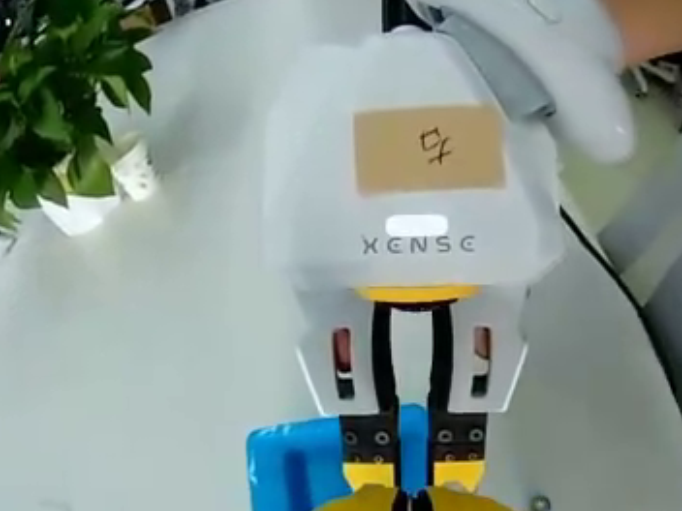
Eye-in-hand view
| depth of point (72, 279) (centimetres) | 48 |
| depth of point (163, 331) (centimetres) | 38 |
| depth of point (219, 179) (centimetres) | 52 |
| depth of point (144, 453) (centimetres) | 31 |
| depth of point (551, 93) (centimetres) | 7 |
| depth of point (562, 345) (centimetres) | 29 |
